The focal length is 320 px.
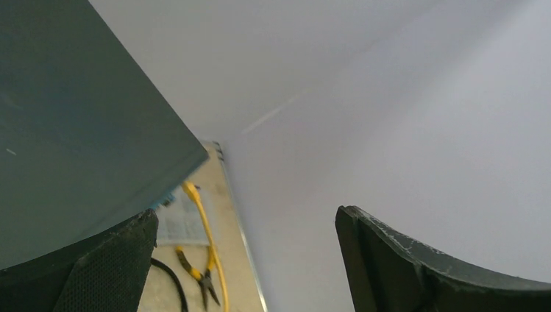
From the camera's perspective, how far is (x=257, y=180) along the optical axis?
974 millimetres

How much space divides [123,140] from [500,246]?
69.6 cm

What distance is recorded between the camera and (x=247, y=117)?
96.1 centimetres

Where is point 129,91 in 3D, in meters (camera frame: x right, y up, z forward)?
(-0.169, 0.075, 0.363)

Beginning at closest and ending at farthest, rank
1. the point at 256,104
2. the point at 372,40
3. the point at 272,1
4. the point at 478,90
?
the point at 272,1, the point at 478,90, the point at 372,40, the point at 256,104

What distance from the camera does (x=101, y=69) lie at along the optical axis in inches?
13.37

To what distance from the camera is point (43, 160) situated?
0.22 metres

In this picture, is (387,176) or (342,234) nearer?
(342,234)

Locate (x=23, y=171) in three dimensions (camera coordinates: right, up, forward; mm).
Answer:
(-166, -10, 202)

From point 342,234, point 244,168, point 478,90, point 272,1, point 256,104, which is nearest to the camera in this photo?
point 342,234

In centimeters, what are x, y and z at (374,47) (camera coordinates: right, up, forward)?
(26.0, 28.7, 84.1)

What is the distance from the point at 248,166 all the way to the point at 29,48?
75.7 centimetres

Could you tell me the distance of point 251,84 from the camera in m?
0.83

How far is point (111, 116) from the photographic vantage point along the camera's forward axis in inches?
12.18

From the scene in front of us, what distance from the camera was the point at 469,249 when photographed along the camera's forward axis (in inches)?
25.46

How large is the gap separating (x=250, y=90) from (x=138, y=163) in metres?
0.57

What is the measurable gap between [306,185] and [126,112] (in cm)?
61.0

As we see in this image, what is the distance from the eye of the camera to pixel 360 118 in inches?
32.54

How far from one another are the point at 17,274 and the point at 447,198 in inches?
29.63

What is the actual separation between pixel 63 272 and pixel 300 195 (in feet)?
2.70

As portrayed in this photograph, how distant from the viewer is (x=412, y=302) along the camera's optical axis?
0.259 ft

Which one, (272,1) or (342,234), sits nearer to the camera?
(342,234)
